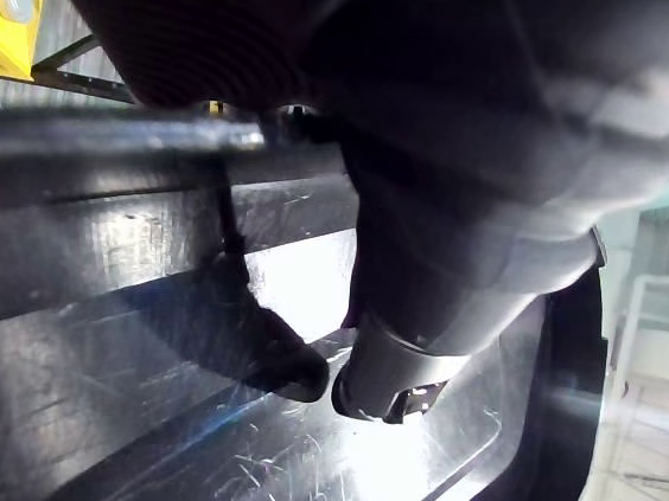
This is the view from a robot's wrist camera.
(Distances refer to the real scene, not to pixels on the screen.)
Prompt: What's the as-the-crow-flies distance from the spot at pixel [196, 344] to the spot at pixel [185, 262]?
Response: 26mm

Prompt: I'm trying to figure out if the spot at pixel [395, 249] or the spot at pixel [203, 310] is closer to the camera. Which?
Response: The spot at pixel [395, 249]

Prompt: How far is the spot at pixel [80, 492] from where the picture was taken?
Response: 96mm

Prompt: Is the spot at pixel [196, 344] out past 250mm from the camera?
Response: No

